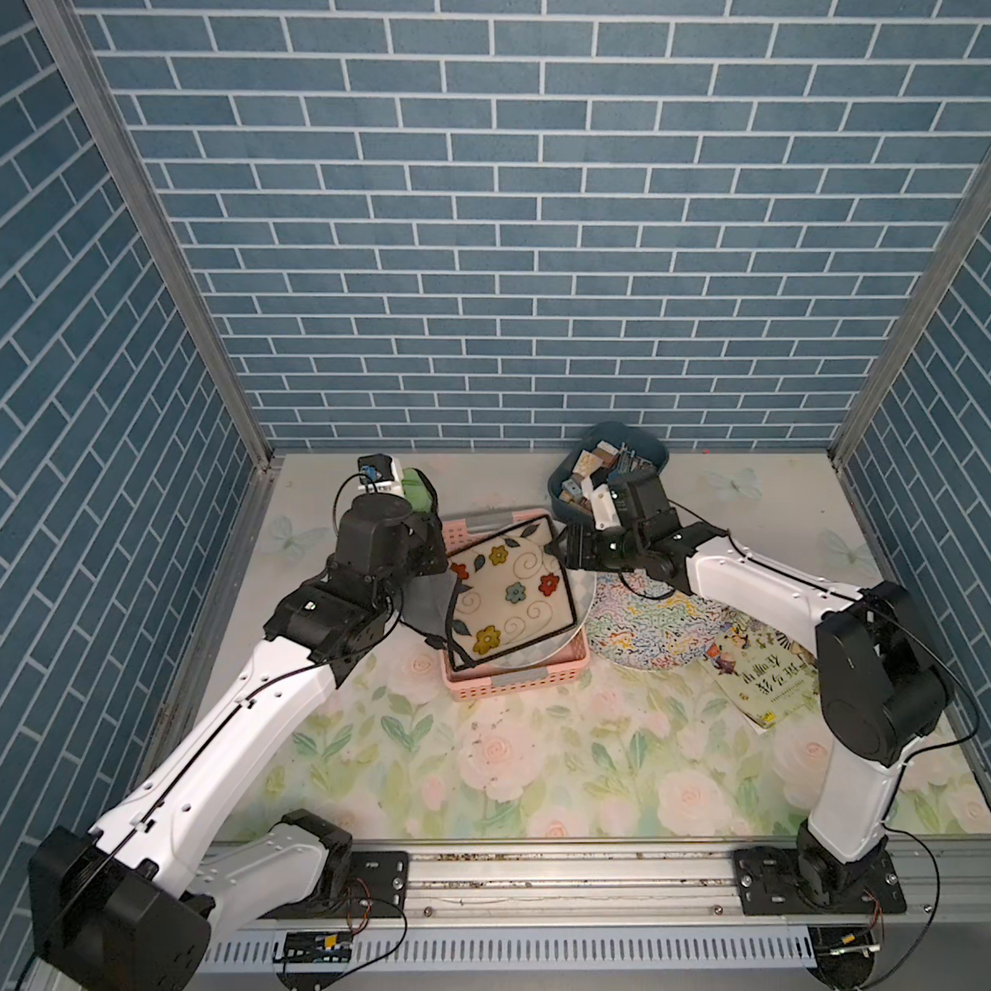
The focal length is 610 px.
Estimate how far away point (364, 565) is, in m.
0.549
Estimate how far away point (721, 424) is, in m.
1.225
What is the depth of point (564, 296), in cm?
100.4
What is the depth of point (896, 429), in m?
1.102
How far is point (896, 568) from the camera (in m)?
1.108
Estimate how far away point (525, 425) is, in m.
1.220
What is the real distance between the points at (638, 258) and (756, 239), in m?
0.181
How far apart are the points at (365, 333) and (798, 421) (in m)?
0.852
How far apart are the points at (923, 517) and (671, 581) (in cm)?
60.1
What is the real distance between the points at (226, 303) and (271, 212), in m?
0.190
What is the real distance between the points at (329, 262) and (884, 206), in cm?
84.4
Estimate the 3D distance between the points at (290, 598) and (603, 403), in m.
0.790
